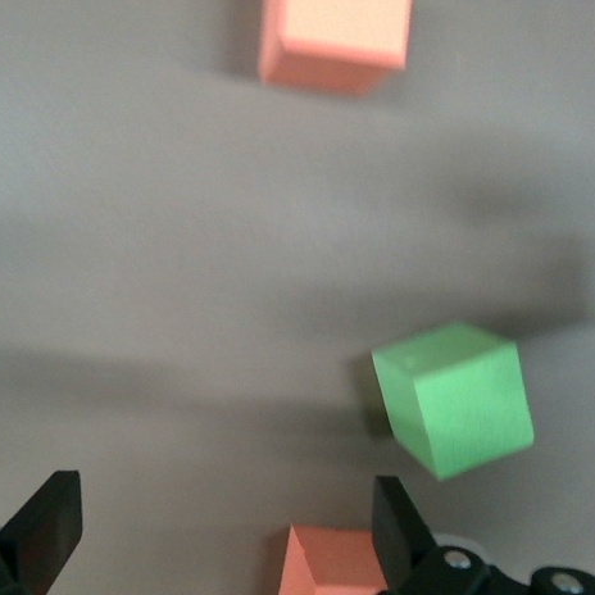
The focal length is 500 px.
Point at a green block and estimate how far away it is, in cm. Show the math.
Pixel: (458, 396)
Opposite edges: (435, 330), (479, 463)
Span in the image = √((479 − 435)² + (463 − 330)²) = 140 px
Physical span ≈ 8.1 cm
Distance from the camera = focal length × physical span / span in the image = 500 × 8.1 / 140 = 28.9 cm
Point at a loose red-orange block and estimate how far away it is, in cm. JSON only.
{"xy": [335, 45], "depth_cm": 22.7}
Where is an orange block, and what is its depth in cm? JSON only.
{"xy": [337, 578], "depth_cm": 27.5}
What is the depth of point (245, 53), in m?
0.276
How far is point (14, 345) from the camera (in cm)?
28.3
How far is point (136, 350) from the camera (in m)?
0.293
